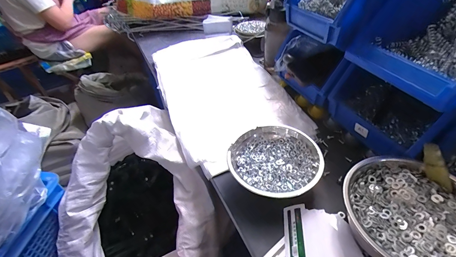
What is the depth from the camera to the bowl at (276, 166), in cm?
46.0
